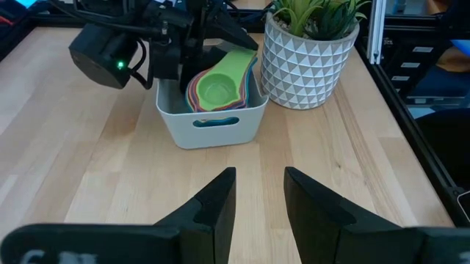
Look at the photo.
(1) Estimate how far the light-gray basket near column 209, row 125 sits to the left or right of the gripper tips. Tell me briefly.
Solution: That's 1.8 inches to the left.
(2) Estimate how far the measuring cups near column 217, row 90 sits to the left or right of the gripper tips. Tell me briefly.
Solution: That's 1.5 inches to the left.
(3) Would a 17 inches advance of the TCP along its approach vector fall short of the measuring cups near column 217, row 90?
Solution: No.
(4) From the fingertips, how far forward (along the gripper axis) is the light-gray basket near column 209, row 125? Tell me briefly.
Solution: Looks like 7.8 inches.
